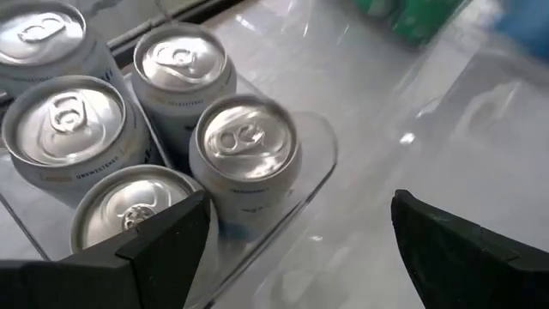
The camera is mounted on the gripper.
To reach the cans at <244, 147>, how far do I go left or right, up or down, forward or back (cm)?
left 2.7 cm / up 1.0 cm / forward 4.5 cm
